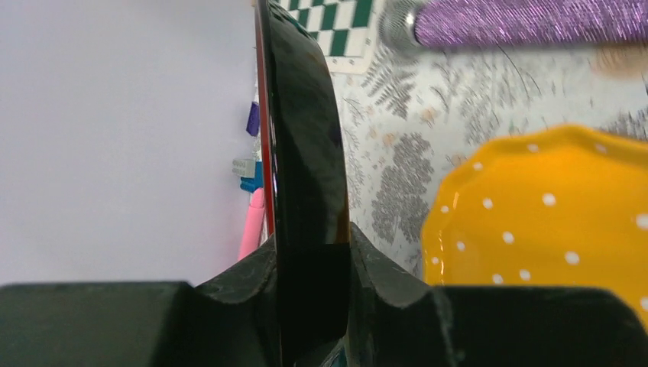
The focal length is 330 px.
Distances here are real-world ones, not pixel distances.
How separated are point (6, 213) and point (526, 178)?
2.146 ft

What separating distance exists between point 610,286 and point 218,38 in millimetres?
675

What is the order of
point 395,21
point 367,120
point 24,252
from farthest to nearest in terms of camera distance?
point 24,252 → point 367,120 → point 395,21

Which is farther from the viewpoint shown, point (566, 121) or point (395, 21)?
point (395, 21)

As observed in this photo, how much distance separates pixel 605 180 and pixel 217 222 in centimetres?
61.5

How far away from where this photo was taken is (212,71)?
2.074 feet

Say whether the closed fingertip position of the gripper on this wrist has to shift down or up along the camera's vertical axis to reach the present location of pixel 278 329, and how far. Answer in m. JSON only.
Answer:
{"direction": "down", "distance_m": 0.017}

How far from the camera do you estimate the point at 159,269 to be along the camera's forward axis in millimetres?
607

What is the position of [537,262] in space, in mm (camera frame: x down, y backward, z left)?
(54, -233, -152)

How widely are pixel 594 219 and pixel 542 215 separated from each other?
1.18 inches

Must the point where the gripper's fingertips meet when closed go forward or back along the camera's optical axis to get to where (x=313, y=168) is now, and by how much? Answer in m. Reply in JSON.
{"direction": "back", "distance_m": 0.055}

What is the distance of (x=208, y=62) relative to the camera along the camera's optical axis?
626mm

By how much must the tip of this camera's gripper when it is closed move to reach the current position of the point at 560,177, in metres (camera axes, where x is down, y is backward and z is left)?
(-0.025, -0.072, -0.162)

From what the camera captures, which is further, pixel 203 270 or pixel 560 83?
pixel 203 270

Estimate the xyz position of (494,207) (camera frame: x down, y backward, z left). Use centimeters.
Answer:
(1.6, -25.9, -13.3)

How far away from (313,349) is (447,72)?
31.0cm

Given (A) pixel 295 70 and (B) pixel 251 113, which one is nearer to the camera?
(A) pixel 295 70

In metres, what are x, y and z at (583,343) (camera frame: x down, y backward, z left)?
(0.015, -0.030, -0.024)

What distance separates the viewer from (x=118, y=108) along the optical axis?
21.40 inches

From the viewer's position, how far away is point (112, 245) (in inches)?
21.92

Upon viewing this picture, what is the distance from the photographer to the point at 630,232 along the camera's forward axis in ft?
0.637

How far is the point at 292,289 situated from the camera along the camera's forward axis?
91 millimetres

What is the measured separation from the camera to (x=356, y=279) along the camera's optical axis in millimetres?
90

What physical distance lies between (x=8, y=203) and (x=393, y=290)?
621 millimetres

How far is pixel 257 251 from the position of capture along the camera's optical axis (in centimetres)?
10.5

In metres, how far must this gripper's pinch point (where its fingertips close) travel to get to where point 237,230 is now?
0.581

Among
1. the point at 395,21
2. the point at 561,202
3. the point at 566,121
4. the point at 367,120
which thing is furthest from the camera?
the point at 367,120
